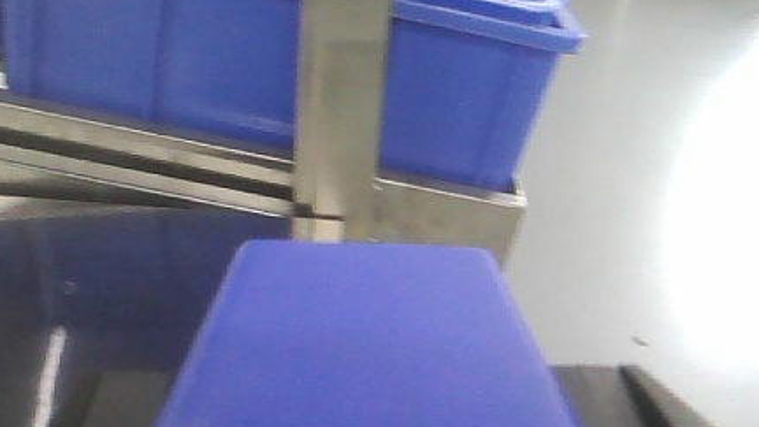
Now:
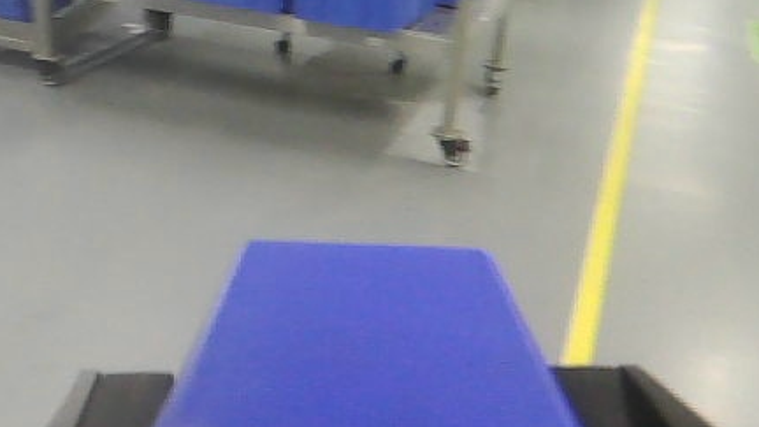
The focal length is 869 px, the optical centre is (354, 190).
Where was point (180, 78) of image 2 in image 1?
hidden
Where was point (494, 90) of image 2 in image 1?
hidden
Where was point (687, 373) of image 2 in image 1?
[683, 380]
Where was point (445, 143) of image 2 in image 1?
hidden
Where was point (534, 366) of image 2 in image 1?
on the gripper
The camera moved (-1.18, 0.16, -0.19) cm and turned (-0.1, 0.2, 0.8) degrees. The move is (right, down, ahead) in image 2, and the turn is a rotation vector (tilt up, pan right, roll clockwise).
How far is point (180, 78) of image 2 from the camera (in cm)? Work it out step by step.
Same point in image 1: hidden, so can't triangulate
Estimated depth ≈ 319.8 cm
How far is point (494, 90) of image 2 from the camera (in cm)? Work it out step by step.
Same point in image 1: hidden, so can't triangulate
Estimated depth ≈ 320.4 cm
